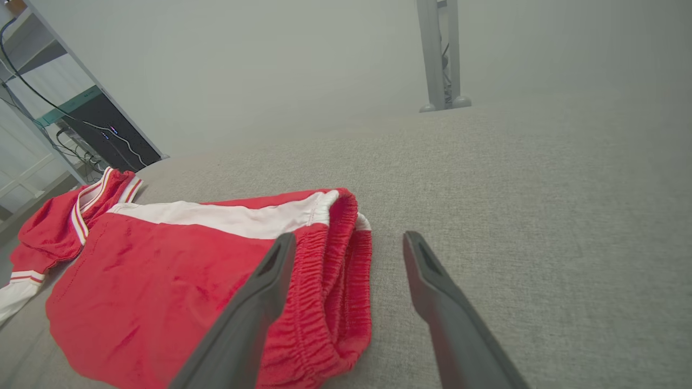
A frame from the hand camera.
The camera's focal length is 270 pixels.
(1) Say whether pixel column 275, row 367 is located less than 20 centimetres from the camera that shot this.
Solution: Yes.
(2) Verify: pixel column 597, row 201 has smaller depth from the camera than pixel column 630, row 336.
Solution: No.
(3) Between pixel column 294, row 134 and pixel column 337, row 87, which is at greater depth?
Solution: Pixel column 294, row 134.
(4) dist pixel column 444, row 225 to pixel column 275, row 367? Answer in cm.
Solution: Approx. 14 centimetres.
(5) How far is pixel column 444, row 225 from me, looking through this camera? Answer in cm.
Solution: Approx. 19 centimetres.
